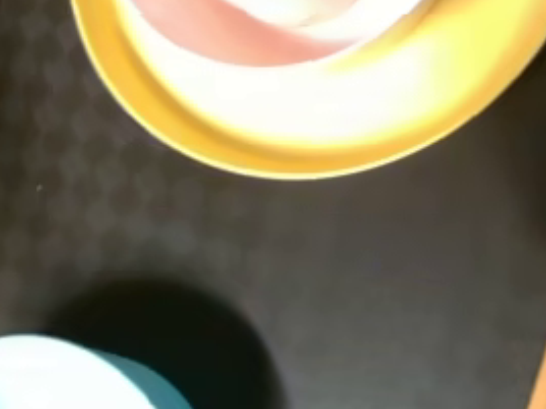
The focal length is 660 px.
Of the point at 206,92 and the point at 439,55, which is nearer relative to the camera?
the point at 439,55

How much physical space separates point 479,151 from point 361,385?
3.56 inches

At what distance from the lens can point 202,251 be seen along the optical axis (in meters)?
0.251

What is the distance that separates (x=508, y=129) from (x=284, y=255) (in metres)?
0.089

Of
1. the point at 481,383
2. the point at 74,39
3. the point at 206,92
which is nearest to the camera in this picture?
the point at 481,383

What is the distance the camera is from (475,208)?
0.726 ft

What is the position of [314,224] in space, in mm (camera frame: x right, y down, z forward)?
(15, 8, 238)

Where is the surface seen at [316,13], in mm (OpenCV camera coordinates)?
(14, -61, 216)

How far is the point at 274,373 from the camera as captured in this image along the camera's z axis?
237 millimetres

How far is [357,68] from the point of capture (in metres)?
0.235

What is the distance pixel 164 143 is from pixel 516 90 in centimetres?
13.1

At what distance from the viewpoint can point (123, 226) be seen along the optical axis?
26.2 centimetres

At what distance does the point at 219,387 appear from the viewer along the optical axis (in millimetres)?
243

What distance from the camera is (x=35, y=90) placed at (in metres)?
0.281

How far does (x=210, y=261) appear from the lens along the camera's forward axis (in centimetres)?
24.9

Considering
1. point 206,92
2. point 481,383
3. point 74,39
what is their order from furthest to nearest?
point 74,39 > point 206,92 > point 481,383

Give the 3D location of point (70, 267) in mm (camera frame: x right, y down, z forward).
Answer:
(-81, 26, 268)

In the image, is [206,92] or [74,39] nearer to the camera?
[206,92]

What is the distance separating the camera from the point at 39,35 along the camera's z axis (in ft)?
0.931

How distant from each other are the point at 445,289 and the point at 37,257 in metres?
0.163

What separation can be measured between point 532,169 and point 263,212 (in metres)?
0.095

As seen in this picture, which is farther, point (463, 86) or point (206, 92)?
point (206, 92)

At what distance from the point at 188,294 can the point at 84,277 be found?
46 millimetres
